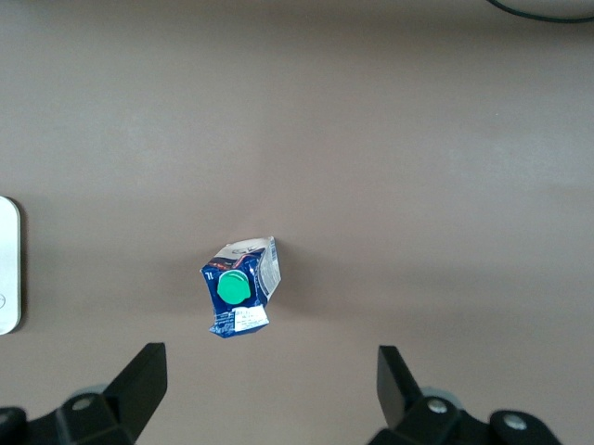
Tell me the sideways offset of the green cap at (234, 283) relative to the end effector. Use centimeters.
5.1 cm left

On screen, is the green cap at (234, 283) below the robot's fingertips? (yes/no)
no

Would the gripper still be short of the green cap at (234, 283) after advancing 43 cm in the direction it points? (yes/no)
no

